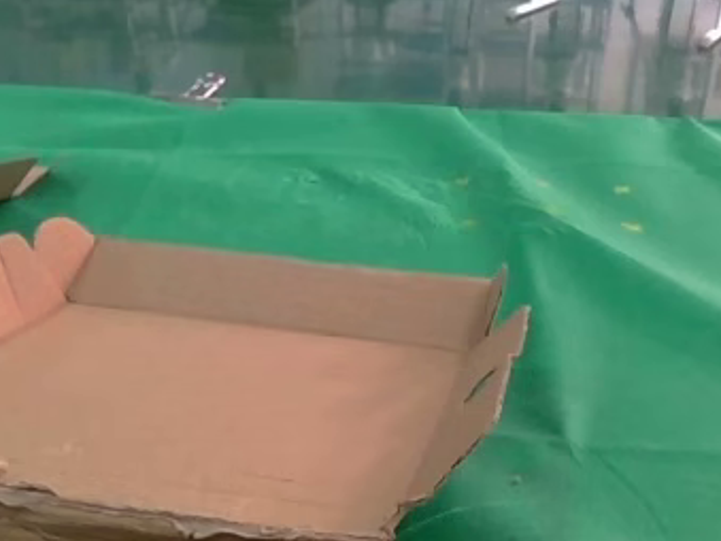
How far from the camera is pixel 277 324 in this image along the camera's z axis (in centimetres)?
43.6

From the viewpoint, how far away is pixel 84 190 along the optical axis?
23.27 inches

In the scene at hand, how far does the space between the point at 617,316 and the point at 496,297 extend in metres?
0.07

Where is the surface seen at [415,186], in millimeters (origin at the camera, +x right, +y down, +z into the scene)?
(39, -58, 585)

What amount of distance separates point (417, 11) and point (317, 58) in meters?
0.66

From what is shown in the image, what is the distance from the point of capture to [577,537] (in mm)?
308

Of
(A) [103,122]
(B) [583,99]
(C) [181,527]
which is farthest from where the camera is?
(B) [583,99]

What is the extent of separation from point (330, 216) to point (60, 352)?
20.6cm

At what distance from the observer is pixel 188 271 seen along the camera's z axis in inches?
18.57

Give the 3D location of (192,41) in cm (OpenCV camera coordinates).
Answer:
(-69.1, -94.2, 352.4)

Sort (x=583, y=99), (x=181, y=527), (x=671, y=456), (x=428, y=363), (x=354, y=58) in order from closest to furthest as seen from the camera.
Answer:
(x=181, y=527)
(x=671, y=456)
(x=428, y=363)
(x=583, y=99)
(x=354, y=58)

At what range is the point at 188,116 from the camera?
28.06 inches

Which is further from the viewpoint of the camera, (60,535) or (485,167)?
(485,167)

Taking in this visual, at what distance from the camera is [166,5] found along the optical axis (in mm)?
3949

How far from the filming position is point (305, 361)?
396 millimetres

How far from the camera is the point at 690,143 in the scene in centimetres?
64.3

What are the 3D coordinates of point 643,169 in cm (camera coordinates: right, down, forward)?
(20.7, -7.4, 60.4)

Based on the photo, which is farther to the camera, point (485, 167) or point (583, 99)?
point (583, 99)

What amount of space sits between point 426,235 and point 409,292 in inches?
3.87

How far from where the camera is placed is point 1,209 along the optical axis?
56.8cm

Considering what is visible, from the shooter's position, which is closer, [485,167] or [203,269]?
[203,269]

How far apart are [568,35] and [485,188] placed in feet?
9.82

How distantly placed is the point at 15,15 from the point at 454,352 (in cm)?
402.3
